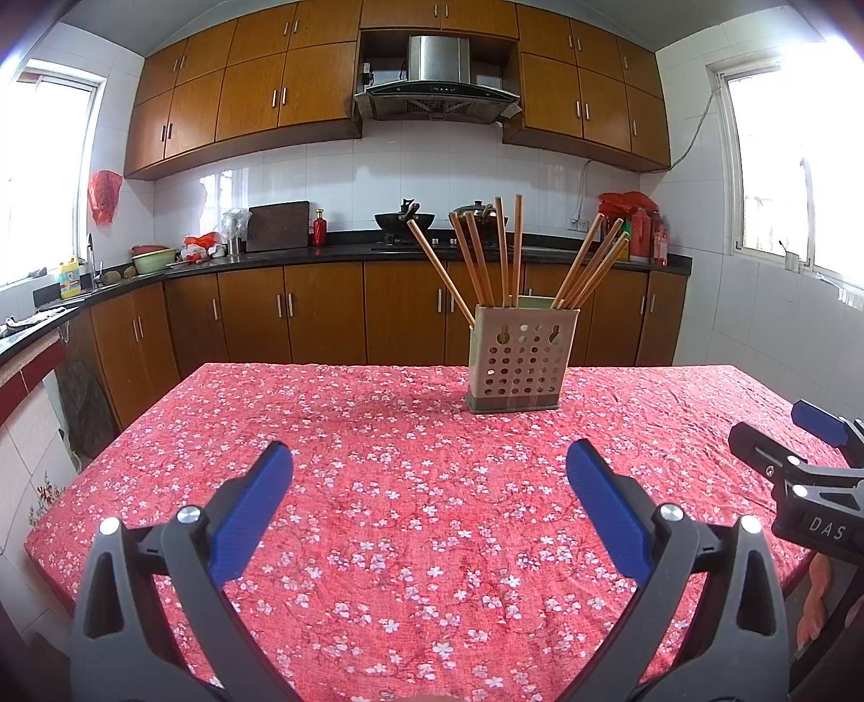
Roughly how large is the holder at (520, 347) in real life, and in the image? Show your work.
Actual span ≈ 15.2 cm
Edges: (518, 411), (527, 295)
Span in the image = √((527 − 518)² + (411 − 295)²) = 116 px
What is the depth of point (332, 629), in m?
0.15
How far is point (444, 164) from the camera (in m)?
1.78
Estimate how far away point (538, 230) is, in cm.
195.7
